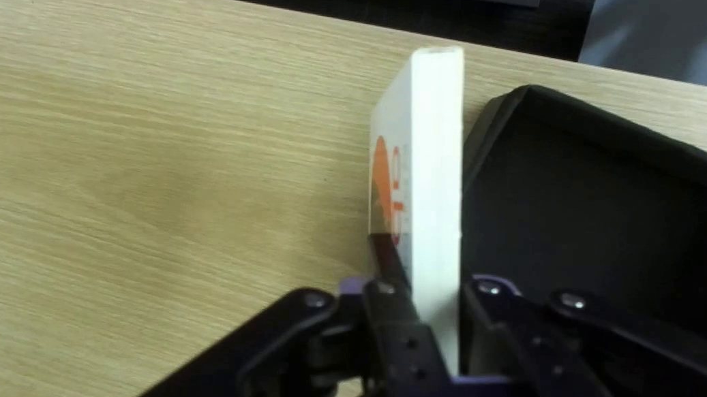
Operator: distance from camera to the spot at (x=614, y=308)? A rough figure will do. Don't use digits.
Robot: twelve centimetres
Operator: Can you tell how far the spot at (x=330, y=147) is from the camera? A rough figure will do. Don't use digits.
Robot: thirty-four centimetres
Operator: Depth to the spot at (x=330, y=346), please. A rough figure will do. Don't use digits.
Robot: twelve centimetres
Operator: Guess how far the spot at (x=103, y=208) is from the lens. A rough figure will do. Don't use digits.
Robot: thirty-five centimetres
Operator: What's the distance to the spot at (x=199, y=272) from the camera position? A rough figure will do. Don't use digits.
Robot: thirty-five centimetres
Operator: distance camera the spot at (x=80, y=56)
A rough figure will do. Don't use digits.
Robot: thirty-five centimetres
